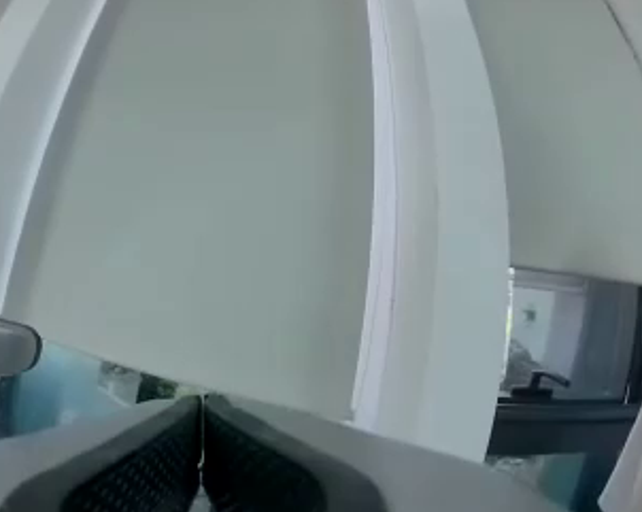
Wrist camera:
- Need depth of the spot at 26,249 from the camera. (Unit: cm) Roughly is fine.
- 51 cm from the camera.
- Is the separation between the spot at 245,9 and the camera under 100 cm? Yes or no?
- Yes.
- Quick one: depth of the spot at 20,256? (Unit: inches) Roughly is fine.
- Approximately 20 in.
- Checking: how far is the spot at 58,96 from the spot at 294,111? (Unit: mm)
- Estimated: 604 mm.
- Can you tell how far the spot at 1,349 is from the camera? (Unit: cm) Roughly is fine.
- Somewhere near 9 cm.
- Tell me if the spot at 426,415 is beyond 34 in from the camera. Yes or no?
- No.
